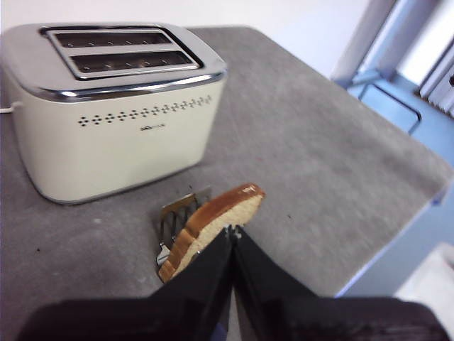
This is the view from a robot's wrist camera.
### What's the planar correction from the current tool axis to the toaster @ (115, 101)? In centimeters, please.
You'd move 12.1 centimeters to the left and 2.2 centimeters up.

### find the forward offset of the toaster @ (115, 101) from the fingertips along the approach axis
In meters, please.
Approximately 0.224 meters.

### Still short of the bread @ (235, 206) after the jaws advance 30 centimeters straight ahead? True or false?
False.

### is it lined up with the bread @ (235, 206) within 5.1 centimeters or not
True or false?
False.

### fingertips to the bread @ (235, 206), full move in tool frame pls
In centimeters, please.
Measured from the fingertips in gripper coordinates, the bread @ (235, 206) lies 0.4 centimeters to the right, 7.4 centimeters down and 17.3 centimeters forward.

